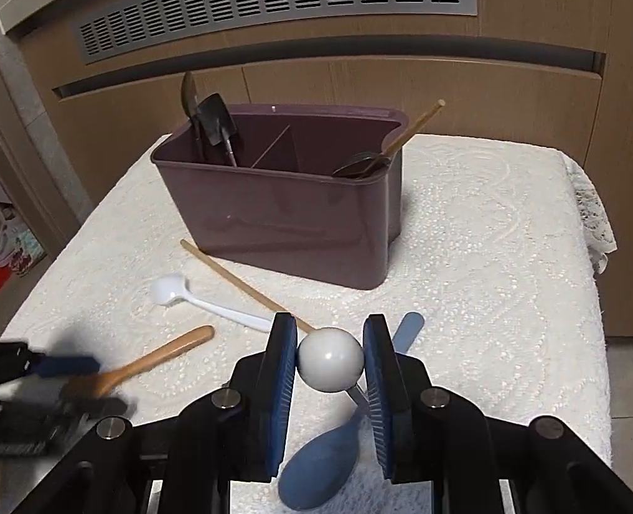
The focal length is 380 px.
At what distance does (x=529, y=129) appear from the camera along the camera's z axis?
1.255ft

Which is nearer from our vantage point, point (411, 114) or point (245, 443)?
point (245, 443)

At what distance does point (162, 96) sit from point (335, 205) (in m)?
0.43

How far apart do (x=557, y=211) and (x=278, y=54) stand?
0.37m

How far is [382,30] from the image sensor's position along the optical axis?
1.172ft

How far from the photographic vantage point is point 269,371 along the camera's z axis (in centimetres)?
8.8

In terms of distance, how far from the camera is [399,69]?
387 millimetres

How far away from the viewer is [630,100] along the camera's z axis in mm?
300

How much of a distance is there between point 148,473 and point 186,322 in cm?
24.2

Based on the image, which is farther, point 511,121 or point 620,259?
point 620,259

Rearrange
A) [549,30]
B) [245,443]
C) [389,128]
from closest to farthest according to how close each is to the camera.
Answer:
[245,443] < [389,128] < [549,30]

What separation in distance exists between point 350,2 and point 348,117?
0.602ft

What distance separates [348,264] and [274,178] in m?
0.08

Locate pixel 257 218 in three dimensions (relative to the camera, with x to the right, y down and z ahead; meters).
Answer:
(-0.042, -0.028, 0.275)

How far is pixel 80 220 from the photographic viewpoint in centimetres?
76.5

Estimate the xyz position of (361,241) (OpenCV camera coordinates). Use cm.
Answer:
(3.0, -1.0, 25.5)

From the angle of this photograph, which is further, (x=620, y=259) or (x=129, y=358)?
(x=620, y=259)

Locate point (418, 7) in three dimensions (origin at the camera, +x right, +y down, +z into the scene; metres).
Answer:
(0.105, -0.256, 0.326)

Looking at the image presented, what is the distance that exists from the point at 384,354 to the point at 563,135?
1.388 feet

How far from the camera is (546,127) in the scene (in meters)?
0.37

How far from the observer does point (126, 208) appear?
16.71 inches

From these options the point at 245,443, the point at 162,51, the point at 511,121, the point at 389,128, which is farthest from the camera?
the point at 162,51

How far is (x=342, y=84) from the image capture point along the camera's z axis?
424 millimetres
